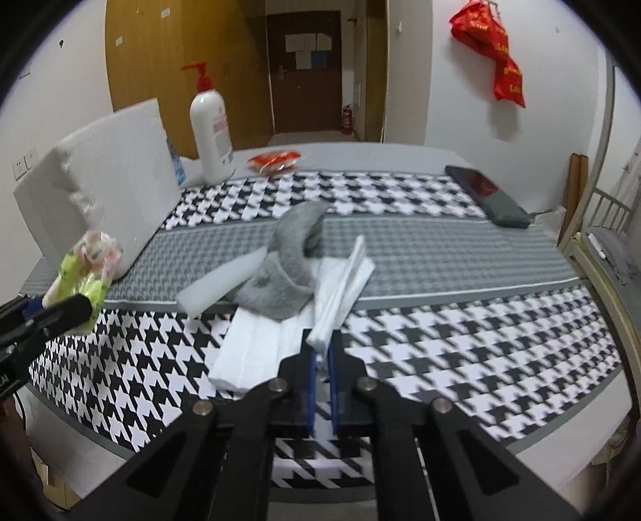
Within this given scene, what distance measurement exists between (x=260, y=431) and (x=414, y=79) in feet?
5.282

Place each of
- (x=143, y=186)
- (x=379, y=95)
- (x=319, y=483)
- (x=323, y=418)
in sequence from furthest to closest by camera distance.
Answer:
(x=379, y=95) > (x=143, y=186) > (x=323, y=418) > (x=319, y=483)

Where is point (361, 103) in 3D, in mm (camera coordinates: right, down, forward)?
(491, -2028, 2416)

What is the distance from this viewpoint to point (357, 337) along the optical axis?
15.6 cm

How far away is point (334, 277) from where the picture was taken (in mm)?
180

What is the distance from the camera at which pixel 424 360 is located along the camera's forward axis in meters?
0.141

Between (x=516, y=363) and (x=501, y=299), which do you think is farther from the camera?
(x=501, y=299)

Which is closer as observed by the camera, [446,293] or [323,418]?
[323,418]

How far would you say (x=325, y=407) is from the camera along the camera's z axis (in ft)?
0.408

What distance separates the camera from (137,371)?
0.134 meters

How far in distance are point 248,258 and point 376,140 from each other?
2.802 meters

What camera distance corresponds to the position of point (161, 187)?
258 mm

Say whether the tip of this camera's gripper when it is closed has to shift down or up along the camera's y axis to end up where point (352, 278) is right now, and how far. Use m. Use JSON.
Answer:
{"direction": "up", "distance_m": 0.032}

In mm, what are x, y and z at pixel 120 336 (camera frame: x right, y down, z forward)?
(-172, 55, 154)

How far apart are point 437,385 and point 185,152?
5.273ft

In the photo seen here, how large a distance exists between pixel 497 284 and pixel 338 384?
7.29 inches

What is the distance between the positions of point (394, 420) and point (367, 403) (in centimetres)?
1.4

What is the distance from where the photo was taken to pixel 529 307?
0.524 feet

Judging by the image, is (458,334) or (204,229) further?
(204,229)

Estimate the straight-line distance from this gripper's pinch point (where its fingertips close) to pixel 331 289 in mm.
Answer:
48

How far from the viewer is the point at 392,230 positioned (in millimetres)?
236

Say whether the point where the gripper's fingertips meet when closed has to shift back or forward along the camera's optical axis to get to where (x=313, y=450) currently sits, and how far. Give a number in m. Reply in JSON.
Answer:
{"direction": "back", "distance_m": 0.023}

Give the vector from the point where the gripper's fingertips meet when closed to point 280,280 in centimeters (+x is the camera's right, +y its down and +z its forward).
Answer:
(-2.6, -3.2, 2.0)

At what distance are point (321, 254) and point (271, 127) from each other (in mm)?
3732

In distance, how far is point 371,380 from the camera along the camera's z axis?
8.0 cm

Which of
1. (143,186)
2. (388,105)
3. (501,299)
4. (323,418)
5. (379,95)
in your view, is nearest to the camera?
(323,418)

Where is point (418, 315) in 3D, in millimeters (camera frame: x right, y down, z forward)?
(70, 31, 166)
